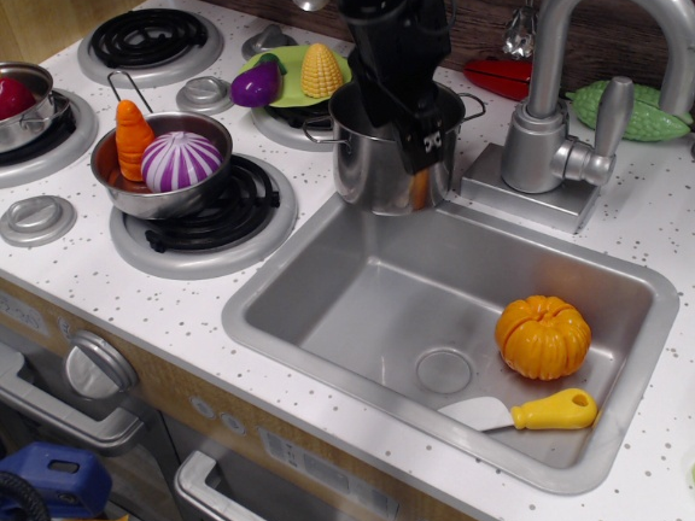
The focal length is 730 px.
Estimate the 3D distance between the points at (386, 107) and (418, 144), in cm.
7.7
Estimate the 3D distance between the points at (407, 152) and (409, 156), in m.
0.004
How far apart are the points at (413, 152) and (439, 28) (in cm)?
7.2
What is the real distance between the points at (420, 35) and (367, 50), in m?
0.032
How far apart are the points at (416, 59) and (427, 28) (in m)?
0.020
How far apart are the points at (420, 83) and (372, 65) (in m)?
0.031
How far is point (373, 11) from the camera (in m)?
0.390
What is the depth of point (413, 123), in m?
0.426
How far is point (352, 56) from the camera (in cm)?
46.6
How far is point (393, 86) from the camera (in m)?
0.425
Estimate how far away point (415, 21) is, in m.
0.402
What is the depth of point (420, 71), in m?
0.427
